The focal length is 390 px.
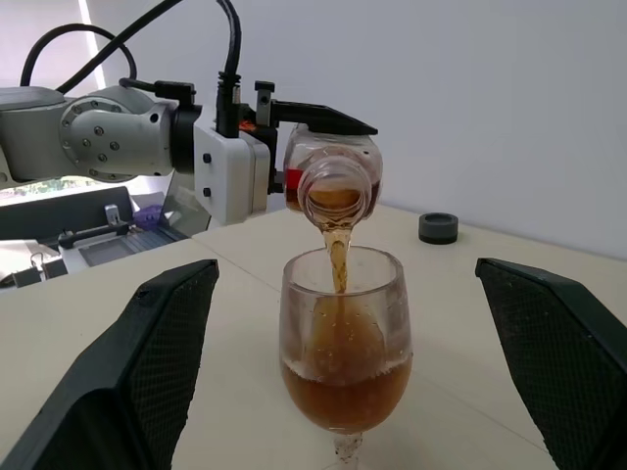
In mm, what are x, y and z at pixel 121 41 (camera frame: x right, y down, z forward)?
(-144, -151, 294)

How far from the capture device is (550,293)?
2.87 inches

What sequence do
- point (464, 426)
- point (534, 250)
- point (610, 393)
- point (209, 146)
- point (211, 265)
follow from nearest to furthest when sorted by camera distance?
point (610, 393) → point (211, 265) → point (209, 146) → point (464, 426) → point (534, 250)

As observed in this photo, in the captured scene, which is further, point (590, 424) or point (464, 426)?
point (464, 426)

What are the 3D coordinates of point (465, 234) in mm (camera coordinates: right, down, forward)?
(267, -5, 658)

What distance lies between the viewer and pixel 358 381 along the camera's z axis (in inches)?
7.39

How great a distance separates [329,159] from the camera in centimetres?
21.0

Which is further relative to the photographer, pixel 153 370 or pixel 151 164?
pixel 151 164

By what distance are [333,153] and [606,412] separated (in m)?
0.17

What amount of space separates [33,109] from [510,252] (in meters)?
0.60

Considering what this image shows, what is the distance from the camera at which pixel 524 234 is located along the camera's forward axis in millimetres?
634

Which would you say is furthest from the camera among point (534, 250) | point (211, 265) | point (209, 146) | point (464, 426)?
point (534, 250)

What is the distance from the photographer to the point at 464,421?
0.972 feet

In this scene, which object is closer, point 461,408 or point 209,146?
point 209,146

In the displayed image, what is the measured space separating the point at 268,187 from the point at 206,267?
12.8 cm

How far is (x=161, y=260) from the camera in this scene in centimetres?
66.2

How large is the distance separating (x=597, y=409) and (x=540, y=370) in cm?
1.4

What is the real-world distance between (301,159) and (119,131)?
117 millimetres

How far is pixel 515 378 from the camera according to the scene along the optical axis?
85 mm

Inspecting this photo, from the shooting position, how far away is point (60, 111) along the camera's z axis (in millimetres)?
239

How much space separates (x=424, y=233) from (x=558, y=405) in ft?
1.93

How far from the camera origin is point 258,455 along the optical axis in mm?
283

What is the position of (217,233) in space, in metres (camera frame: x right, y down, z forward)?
(-0.180, -0.007, 0.764)
